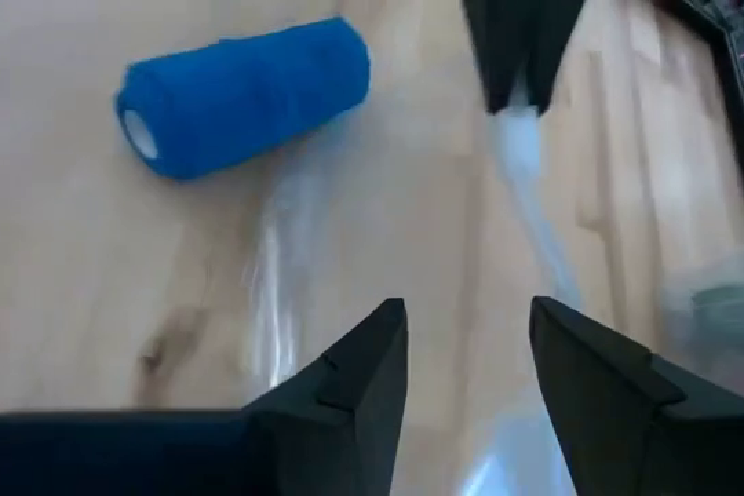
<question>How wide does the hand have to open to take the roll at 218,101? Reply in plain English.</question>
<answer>Edge to edge, the roll at 218,101 spans 4.4cm.</answer>
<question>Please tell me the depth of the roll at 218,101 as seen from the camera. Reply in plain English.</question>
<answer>The roll at 218,101 appears at a camera distance of 16.1cm.</answer>
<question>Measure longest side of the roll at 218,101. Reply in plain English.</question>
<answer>Physically, the roll at 218,101 is about 10.6cm in length.</answer>
